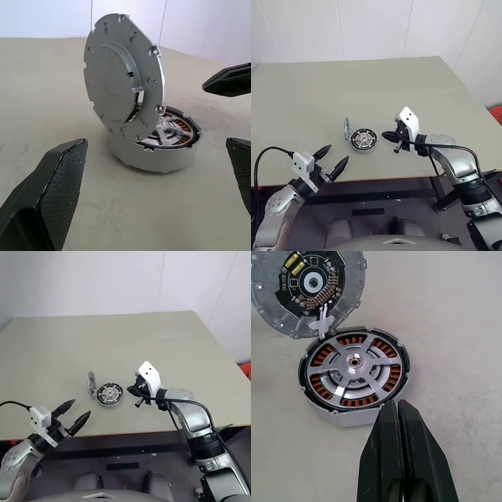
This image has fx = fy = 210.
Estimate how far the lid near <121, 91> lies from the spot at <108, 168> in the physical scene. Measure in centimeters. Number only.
8.2
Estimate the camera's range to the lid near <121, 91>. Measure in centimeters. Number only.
14.2
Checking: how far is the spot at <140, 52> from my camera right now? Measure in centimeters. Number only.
12.7
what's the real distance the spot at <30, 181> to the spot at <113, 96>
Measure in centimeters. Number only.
9.9
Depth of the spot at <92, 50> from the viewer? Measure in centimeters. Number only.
15.9
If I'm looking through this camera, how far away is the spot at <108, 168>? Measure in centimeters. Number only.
19.2
